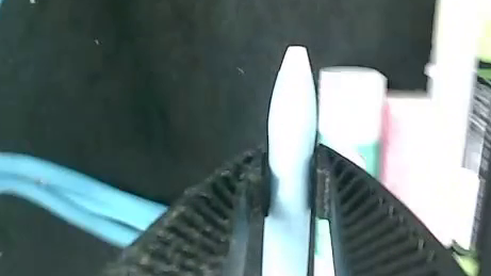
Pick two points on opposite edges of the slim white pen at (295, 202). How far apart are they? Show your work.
True size ≈ 1.1 cm
Edge pixels: (271, 202), (310, 203)
Apparent size = sqrt((310 - 271)^2 + (203 - 202)^2) = 39 px
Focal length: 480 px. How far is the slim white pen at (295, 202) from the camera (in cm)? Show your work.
Depth = focal length * true size / apparent size = 480 * 1.1 / 39 = 13.5 cm
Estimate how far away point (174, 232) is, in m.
0.098
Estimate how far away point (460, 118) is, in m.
0.165
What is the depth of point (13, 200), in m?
0.190
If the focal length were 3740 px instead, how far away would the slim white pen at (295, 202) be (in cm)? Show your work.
Depth = focal length * true size / apparent size = 3740 * 1.1 / 39 = 105.5 cm
